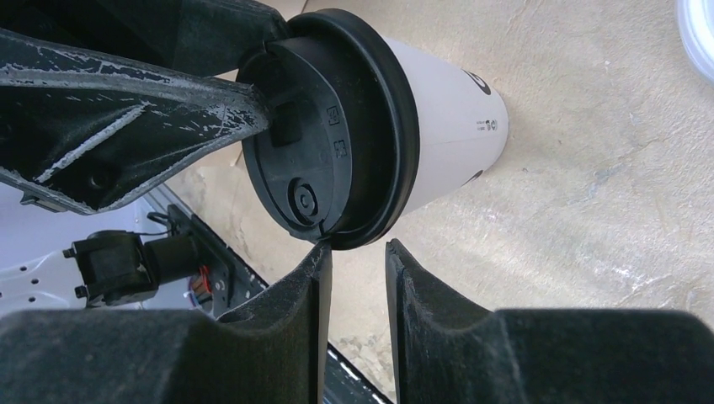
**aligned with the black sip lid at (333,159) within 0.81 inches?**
no

